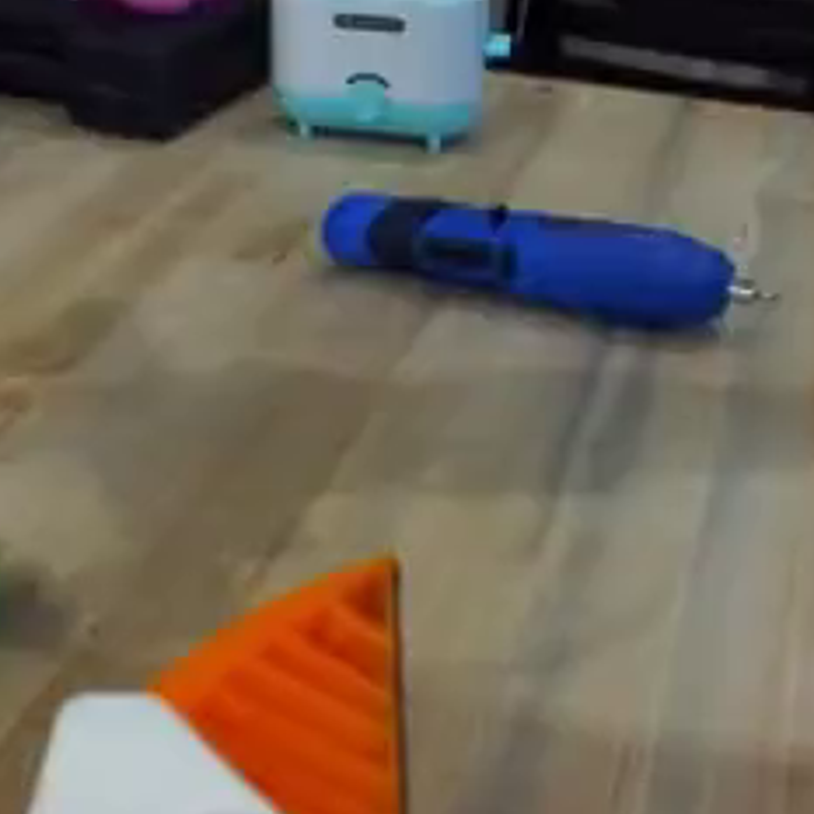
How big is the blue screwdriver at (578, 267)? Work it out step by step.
Actual size ≈ 22.7 cm
Edge pixels: (322, 225), (760, 298)
Apparent size = √((760 - 322)² + (298 - 225)²) = 444 px
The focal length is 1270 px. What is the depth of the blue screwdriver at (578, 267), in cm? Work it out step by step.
Depth = focal length · actual size / apparent size = 1270 · 22.7 / 444 = 64.9 cm
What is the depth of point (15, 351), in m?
0.578
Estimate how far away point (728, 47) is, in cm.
174.9
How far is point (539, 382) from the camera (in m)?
0.573
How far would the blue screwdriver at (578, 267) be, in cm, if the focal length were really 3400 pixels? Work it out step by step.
Depth = focal length · actual size / apparent size = 3400 · 22.7 / 444 = 173.8 cm
